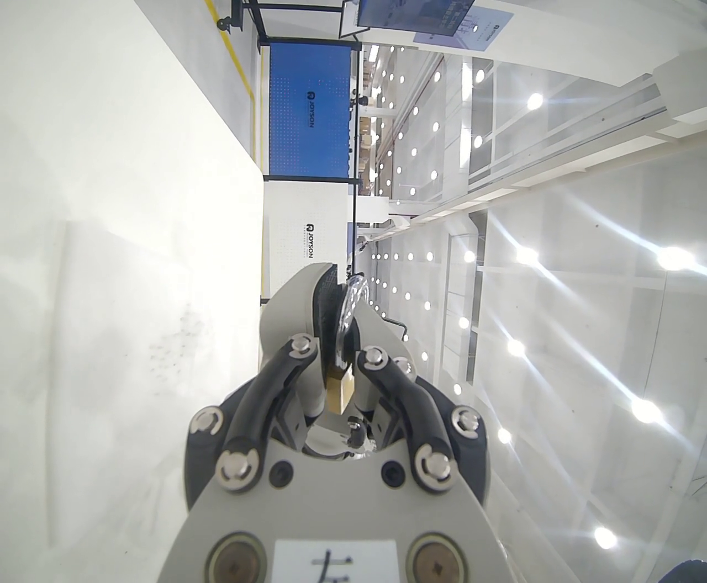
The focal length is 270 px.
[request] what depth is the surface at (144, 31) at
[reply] About 0.2 meters from the camera.
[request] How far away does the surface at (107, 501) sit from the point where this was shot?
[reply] I'd estimate 0.2 meters.
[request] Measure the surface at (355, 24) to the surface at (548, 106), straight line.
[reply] Somewhere around 5.3 meters.
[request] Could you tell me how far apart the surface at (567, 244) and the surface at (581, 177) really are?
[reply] It's about 1.3 meters.
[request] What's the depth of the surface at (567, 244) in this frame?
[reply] Close to 4.9 meters.
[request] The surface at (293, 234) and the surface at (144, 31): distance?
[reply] My estimate is 2.9 meters.
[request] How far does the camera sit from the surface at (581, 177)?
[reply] It's 4.6 meters away.
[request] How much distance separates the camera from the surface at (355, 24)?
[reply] Close to 1.9 meters.
